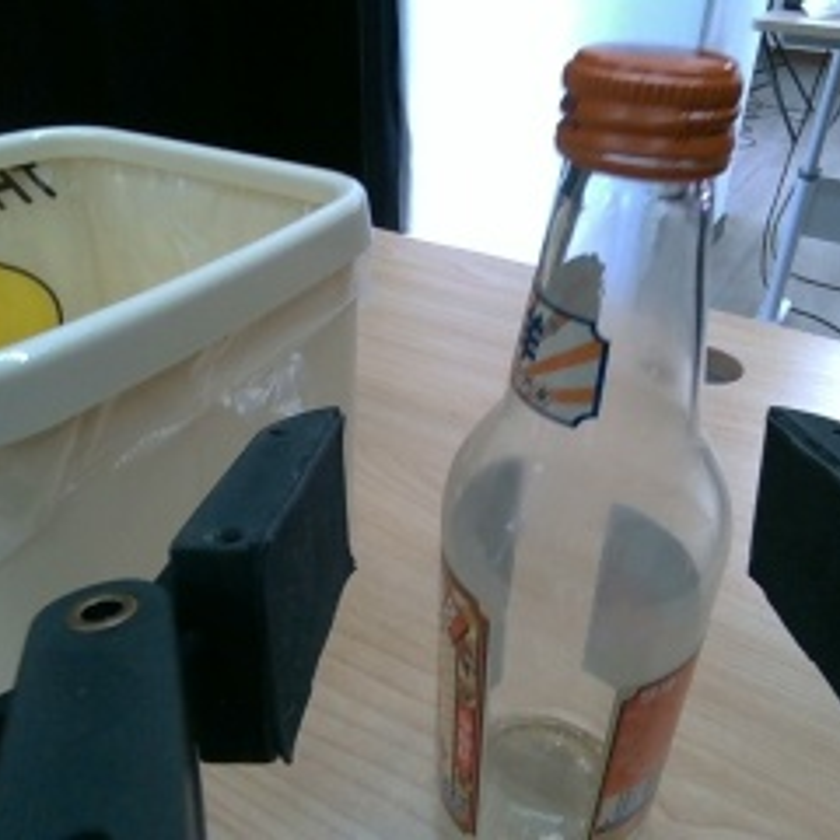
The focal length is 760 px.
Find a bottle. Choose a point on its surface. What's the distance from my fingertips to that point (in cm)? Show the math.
Where the fingertips would meet: at (545, 463), depth ≈ 11.2 cm
Bottle: at (586, 498), depth ≈ 13.9 cm
Ahead = object depth − fingertip depth = 13.9 − 11.2 = 2.7 cm
Right of the fingertips ≈ 1.0 cm
Down from the fingertips ≈ 0.8 cm
Total distance = √(ahead² + right² + down²) = √(2.7² + 1.0² + 0.8²) = 3.0 cm
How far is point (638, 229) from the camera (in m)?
0.12
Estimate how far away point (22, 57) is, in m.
1.27
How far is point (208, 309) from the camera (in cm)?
18.5
